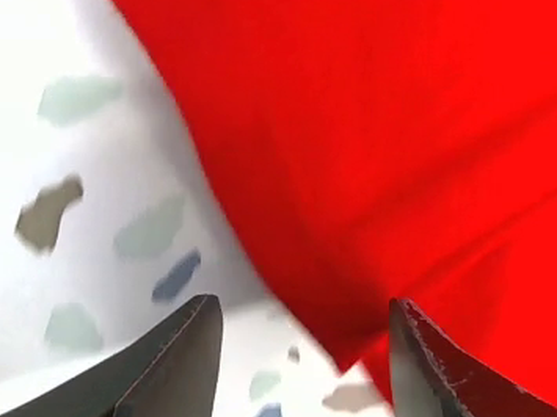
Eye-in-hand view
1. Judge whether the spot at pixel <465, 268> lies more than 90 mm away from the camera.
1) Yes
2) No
1) Yes
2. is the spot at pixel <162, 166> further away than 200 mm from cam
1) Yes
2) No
2) No
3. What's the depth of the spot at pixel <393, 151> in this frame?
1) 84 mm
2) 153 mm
2) 153 mm
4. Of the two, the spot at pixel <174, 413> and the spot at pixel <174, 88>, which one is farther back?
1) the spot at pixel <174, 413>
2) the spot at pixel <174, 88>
2) the spot at pixel <174, 88>
